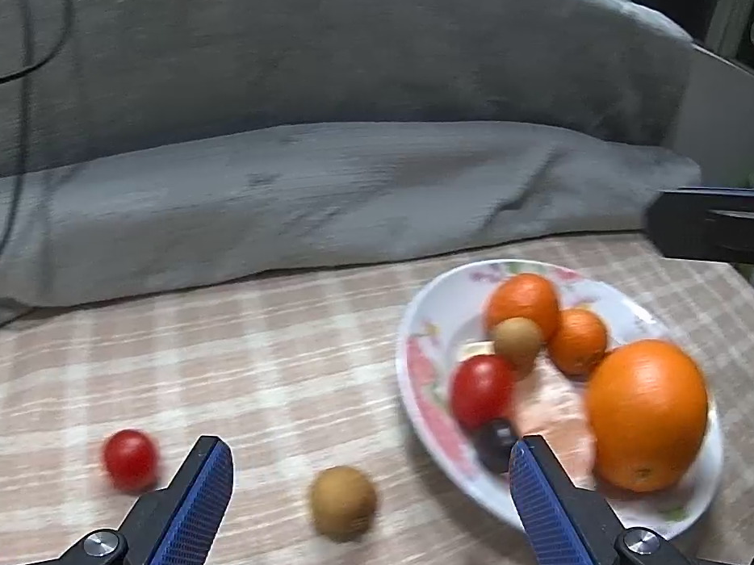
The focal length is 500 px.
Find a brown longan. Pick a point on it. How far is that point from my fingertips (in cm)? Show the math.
Where the fingertips would meet: at (371, 442), depth ≈ 13.1 cm
Brown longan: at (343, 502), depth ≈ 17.6 cm
Ahead = object depth − fingertip depth = 17.6 − 13.1 = 4.5 cm
Right of the fingertips ≈ -1.0 cm
Down from the fingertips ≈ 3.6 cm
Distance = √(ahead² + right² + down²) = √(4.5² + (-1.0)² + 3.6²) = 5.8 cm
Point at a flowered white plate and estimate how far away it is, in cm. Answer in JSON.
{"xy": [418, 379], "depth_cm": 21.8}
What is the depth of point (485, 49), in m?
0.310
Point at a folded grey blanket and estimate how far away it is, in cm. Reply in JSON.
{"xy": [220, 206], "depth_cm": 25.8}
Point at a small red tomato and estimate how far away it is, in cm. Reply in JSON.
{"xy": [129, 460], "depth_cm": 17.6}
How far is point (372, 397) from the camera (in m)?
0.245
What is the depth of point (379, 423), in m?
0.235
